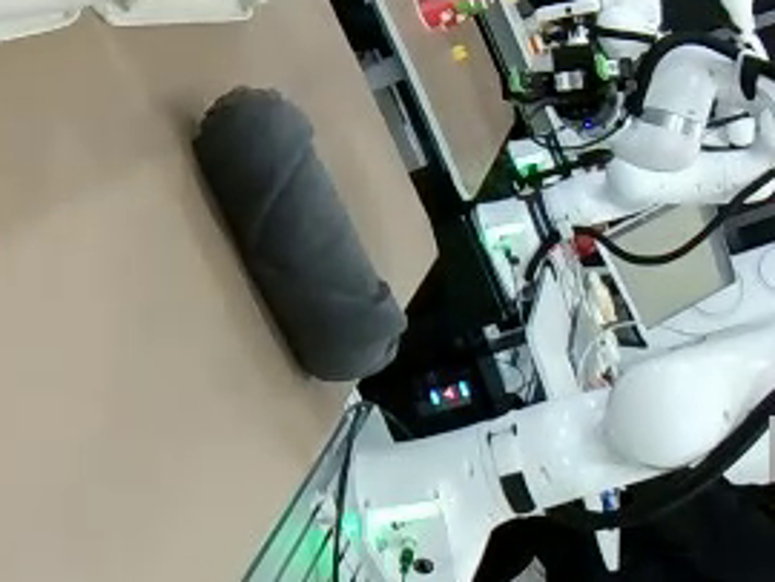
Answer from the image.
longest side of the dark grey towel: 21 cm
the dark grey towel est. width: 8 cm
